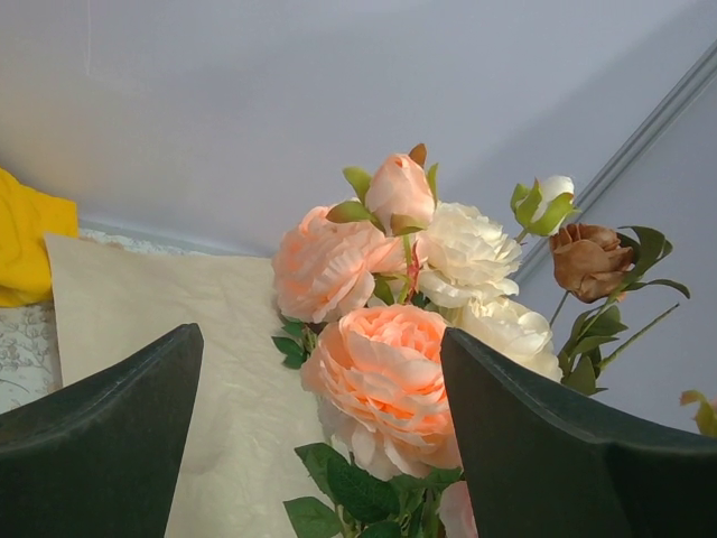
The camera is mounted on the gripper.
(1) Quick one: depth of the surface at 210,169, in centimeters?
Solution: 77.4 centimeters
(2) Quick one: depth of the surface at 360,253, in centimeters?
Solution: 20.3 centimeters
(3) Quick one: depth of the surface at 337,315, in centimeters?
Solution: 21.2 centimeters
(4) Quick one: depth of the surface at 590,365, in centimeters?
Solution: 25.0 centimeters
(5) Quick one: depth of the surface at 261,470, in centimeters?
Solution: 57.8 centimeters
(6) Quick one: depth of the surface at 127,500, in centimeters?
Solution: 9.1 centimeters
